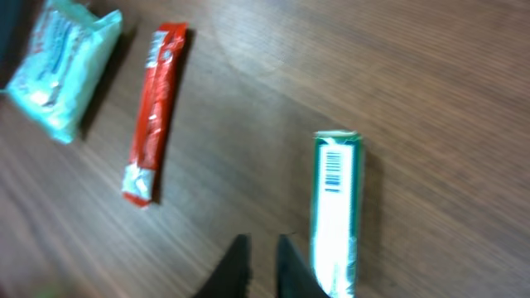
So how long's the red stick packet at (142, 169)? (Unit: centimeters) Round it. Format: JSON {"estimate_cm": 15}
